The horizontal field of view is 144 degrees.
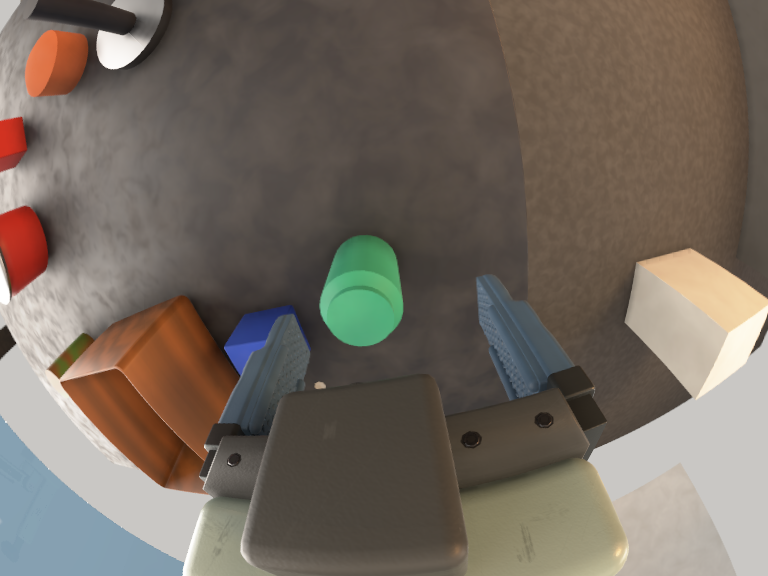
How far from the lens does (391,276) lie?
0.217m

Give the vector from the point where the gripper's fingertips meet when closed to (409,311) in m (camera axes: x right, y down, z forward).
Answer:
(0.024, 0.008, 0.154)

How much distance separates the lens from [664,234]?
41.58 inches

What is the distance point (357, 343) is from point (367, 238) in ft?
0.317

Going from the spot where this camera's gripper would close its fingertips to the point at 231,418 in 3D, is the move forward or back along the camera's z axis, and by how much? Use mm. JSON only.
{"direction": "back", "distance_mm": 65}

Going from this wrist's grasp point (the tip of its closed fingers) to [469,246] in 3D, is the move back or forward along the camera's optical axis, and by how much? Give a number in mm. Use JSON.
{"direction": "forward", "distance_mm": 122}

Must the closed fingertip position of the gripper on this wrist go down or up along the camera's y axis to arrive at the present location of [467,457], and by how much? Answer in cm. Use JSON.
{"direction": "down", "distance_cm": 2.1}

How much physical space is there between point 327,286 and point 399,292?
0.050m

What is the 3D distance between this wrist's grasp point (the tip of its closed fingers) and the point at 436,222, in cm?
14.1

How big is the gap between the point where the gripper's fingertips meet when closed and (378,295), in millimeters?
41

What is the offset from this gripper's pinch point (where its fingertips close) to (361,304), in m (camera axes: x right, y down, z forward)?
(-0.017, -0.005, 0.042)

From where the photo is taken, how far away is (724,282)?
2.541 ft

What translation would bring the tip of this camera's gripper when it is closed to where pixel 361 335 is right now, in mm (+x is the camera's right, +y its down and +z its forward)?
(-18, 17, 54)

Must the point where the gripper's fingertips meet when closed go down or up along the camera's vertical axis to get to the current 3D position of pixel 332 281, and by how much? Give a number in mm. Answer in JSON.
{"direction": "up", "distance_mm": 20}

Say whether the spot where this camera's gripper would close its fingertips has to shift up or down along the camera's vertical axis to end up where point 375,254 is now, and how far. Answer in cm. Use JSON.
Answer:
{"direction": "up", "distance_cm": 4.2}

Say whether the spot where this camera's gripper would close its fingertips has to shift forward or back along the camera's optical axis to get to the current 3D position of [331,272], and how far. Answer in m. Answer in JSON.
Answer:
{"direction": "forward", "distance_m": 0.069}

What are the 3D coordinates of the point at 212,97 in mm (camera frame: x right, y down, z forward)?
(-153, -170, 206)

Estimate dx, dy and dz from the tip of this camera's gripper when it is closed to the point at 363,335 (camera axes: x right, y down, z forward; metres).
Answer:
(-0.016, 0.017, 0.054)

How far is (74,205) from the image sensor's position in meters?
0.235

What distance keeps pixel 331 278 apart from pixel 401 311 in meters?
0.055
